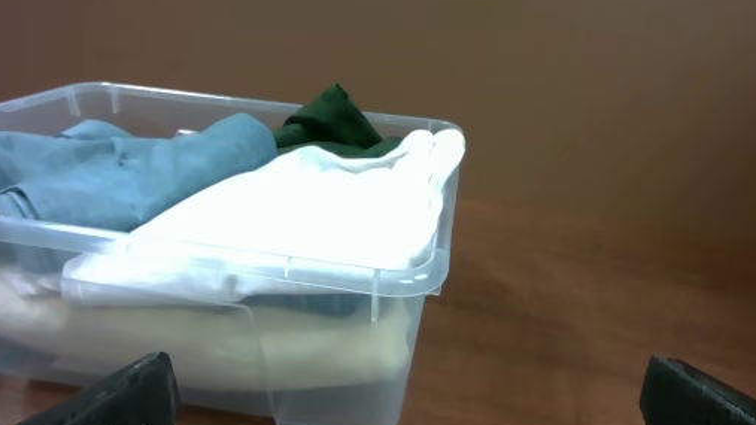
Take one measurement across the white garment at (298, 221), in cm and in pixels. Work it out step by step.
Physical size ≈ 17.7 cm
Opposite edges: (108, 250), (441, 201)
Apparent size = √((441 − 108)² + (250 − 201)²) = 337 px
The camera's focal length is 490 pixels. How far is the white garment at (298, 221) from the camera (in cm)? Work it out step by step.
Distance from the camera = focal length × physical size ÷ apparent size = 490 × 17.7 ÷ 337 = 25.7 cm
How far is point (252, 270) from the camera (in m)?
0.232
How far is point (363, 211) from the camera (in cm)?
28.6
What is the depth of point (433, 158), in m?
0.316
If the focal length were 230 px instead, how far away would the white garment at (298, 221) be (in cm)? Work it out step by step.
Distance from the camera = focal length × physical size ÷ apparent size = 230 × 17.7 ÷ 337 = 12.1 cm
